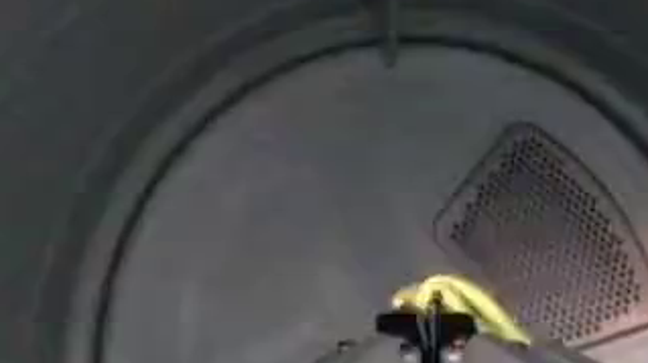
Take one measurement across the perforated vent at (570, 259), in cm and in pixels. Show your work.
Actual size ≈ 22.7 cm
Endpoints: (473, 168), (642, 326)
Size in pixels = sqrt((642 - 473)^2 + (326 - 168)^2) = 231 px
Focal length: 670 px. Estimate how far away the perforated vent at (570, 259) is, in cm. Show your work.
Distance from the camera = focal length * actual size / size in pixels = 670 * 22.7 / 231 = 65.8 cm
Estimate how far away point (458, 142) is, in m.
0.685
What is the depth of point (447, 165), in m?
0.689
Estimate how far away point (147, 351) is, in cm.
65.7
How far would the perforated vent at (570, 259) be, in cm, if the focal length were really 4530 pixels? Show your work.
Distance from the camera = focal length * actual size / size in pixels = 4530 * 22.7 / 231 = 445.2 cm
